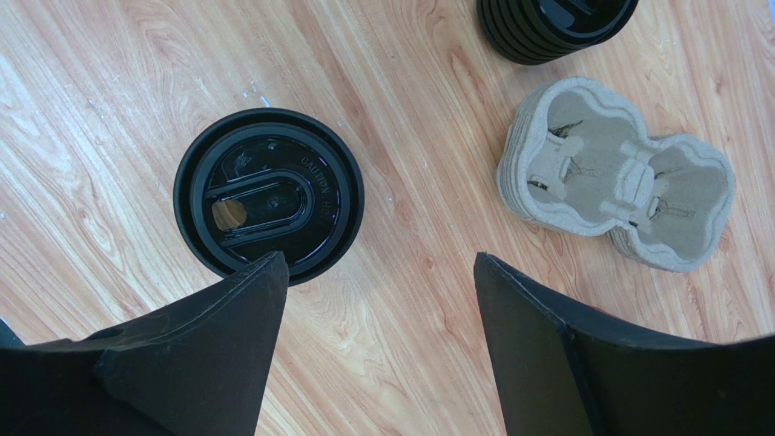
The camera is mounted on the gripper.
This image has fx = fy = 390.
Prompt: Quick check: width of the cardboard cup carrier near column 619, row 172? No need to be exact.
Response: 9 centimeters.

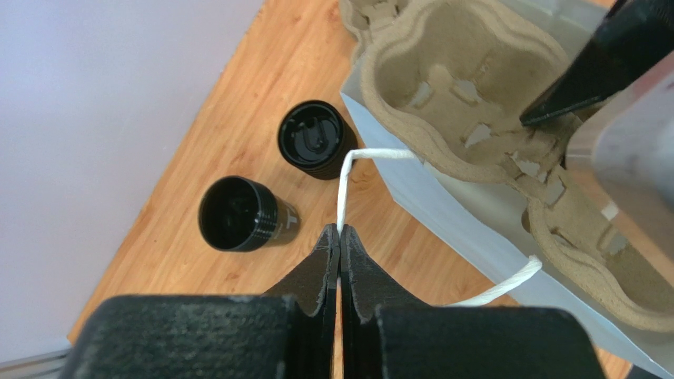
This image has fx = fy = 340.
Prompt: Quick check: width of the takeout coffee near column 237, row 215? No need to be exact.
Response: 10 centimeters.

